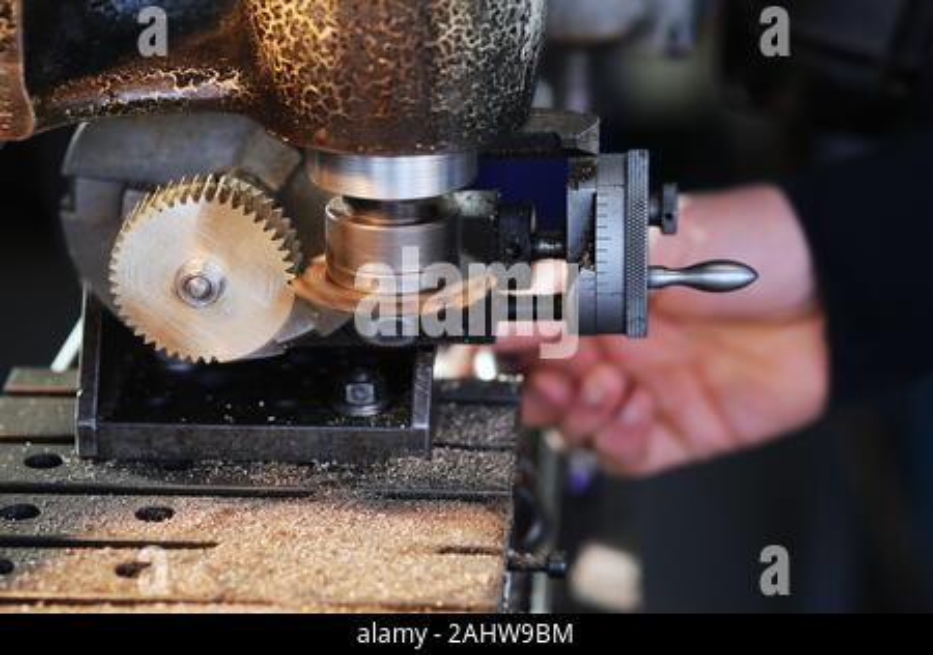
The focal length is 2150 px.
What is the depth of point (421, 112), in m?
0.78
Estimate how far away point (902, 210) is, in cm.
118.1
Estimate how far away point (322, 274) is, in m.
0.84
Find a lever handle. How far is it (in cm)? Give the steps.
Pixel: (705, 276)
Endpoints: (649, 276), (757, 276)
Size in the image = 757 - 649 = 108 px
Physical size ≈ 4.2 cm
Distance = focal length * physical size / size in the image = 2150 * 4.2 / 108 = 83.6 cm
